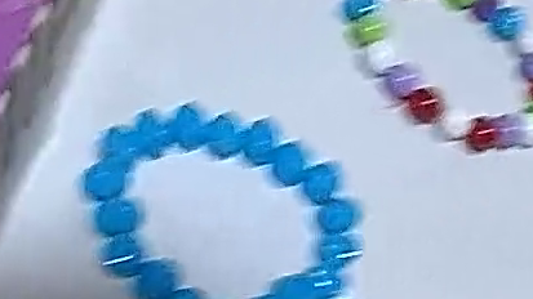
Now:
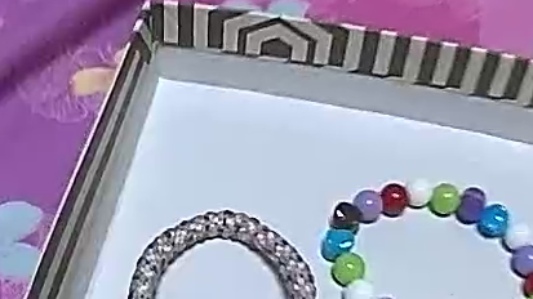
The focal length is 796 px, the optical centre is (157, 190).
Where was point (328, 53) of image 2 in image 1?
out of view
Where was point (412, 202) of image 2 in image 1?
out of view
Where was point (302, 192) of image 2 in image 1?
out of view
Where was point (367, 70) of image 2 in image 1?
out of view
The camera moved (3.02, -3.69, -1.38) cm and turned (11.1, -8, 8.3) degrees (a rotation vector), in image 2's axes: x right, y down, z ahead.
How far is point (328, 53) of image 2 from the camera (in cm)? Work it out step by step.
In image 1: out of view, so can't triangulate
Depth ≈ 25.9 cm
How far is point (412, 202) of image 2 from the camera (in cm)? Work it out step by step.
In image 1: out of view, so can't triangulate
Depth ≈ 24.6 cm
